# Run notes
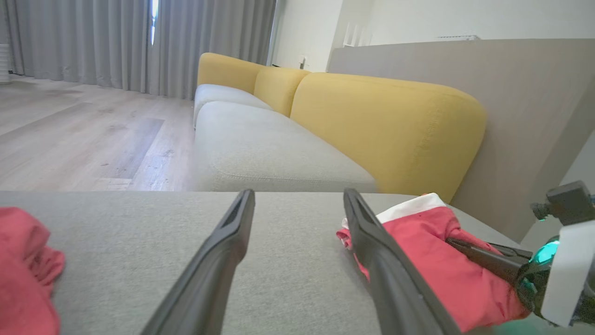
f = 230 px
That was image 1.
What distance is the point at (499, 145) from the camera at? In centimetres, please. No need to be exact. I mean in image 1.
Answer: 77 centimetres
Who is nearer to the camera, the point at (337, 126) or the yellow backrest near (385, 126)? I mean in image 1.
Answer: The yellow backrest near (385, 126)
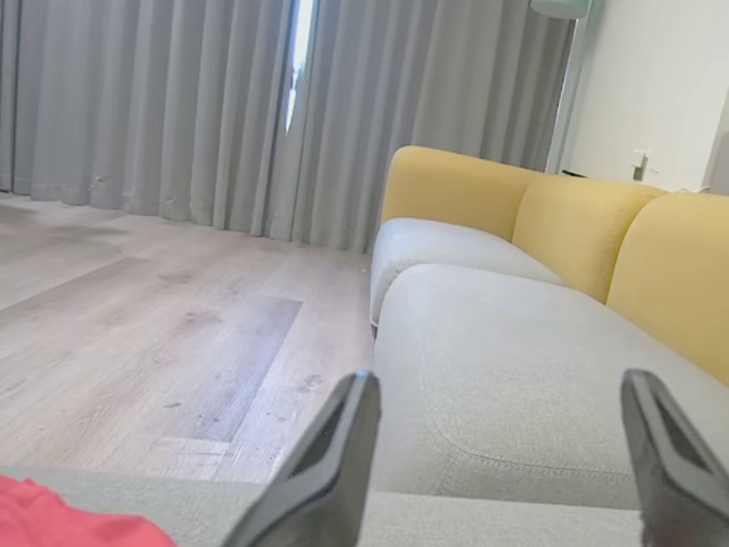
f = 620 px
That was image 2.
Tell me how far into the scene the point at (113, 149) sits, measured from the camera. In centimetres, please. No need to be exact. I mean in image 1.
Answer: 127 centimetres
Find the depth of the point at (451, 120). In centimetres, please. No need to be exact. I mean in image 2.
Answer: 364 centimetres
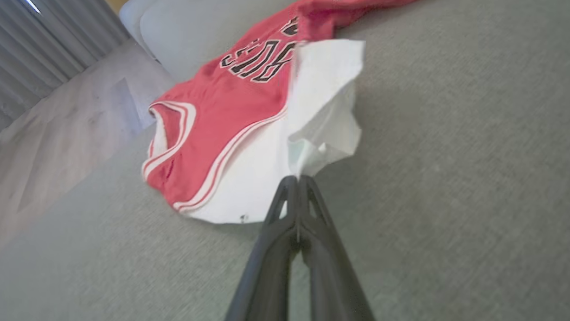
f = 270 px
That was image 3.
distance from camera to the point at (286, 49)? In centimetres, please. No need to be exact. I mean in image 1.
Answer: 265 centimetres
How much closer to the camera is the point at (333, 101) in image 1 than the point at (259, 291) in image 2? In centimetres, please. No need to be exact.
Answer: 133 centimetres
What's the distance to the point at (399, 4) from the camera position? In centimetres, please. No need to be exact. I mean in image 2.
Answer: 355 centimetres
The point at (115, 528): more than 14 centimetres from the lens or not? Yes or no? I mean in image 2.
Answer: Yes
